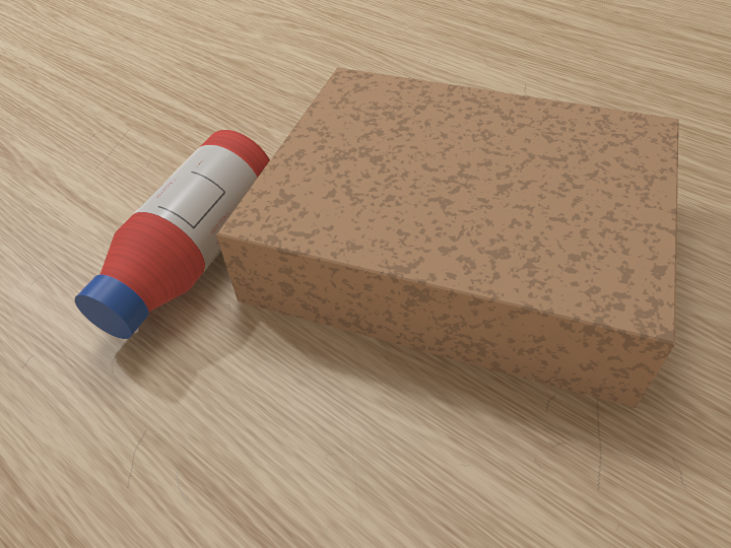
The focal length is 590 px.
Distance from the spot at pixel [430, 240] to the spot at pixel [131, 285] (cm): 13.7 cm
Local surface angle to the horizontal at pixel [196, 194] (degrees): 25 degrees
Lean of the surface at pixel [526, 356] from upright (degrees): 0 degrees
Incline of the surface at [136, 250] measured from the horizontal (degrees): 25 degrees
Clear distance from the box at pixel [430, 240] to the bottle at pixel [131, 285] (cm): 1.2 cm
